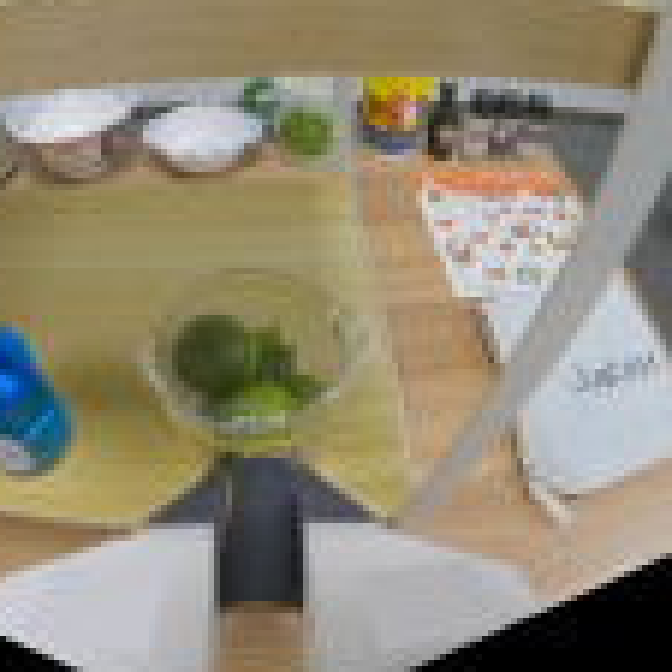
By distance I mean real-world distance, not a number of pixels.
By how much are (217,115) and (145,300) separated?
15.43 inches

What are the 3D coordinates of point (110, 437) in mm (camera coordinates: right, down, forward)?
(-84, 42, 185)

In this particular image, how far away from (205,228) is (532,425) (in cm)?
26.9

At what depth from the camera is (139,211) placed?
0.863 feet

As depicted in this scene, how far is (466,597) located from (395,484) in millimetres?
111

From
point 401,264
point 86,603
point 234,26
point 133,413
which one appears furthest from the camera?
point 401,264

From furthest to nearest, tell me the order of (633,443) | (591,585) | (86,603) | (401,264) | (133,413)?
(401,264) → (633,443) → (591,585) → (133,413) → (86,603)

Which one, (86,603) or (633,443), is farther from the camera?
(633,443)

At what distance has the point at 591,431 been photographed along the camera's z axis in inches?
14.29

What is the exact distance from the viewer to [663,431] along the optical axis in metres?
0.366

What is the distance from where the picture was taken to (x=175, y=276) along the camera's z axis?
23.8 cm

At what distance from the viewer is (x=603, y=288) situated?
0.076 metres

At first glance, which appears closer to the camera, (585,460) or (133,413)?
(133,413)

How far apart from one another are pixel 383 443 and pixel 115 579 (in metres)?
0.130

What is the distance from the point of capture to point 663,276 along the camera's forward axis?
5.221 feet

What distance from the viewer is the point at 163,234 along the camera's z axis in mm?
253

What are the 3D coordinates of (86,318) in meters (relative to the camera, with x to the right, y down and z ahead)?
(-0.112, -0.005, 0.217)

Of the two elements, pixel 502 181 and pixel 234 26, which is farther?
pixel 502 181

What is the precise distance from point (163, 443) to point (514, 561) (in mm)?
262

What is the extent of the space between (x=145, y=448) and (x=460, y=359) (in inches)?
11.51

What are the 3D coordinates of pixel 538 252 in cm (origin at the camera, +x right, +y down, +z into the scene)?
(21.1, -7.6, 50.5)

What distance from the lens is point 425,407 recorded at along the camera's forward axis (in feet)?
1.288

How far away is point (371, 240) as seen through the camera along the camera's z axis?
19.52 inches
